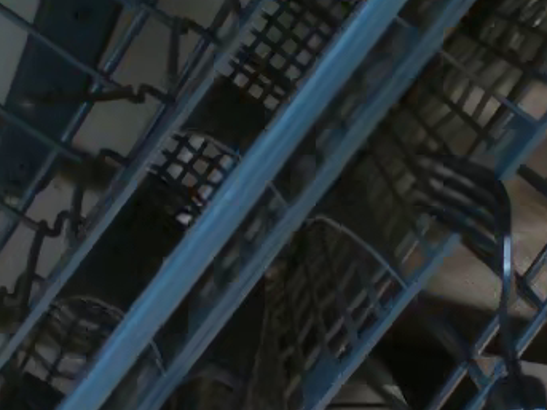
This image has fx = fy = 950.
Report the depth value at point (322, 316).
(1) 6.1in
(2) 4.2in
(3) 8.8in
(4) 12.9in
4
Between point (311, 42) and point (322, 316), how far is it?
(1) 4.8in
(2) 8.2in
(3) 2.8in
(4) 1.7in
1
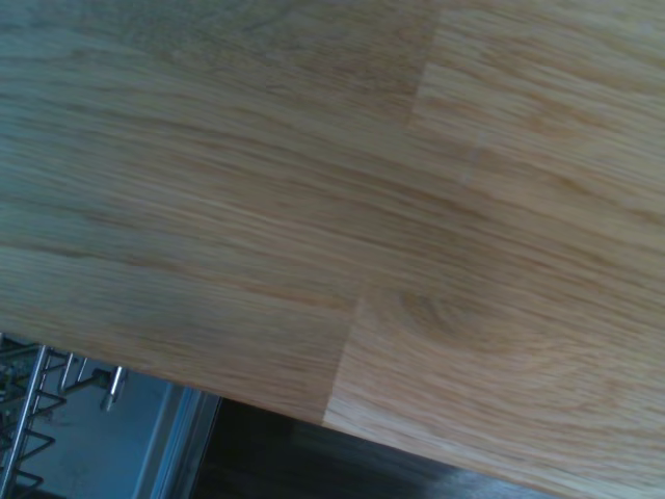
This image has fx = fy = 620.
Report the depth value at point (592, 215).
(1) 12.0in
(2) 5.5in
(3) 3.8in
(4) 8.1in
4
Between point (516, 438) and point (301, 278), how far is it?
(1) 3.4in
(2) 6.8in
1
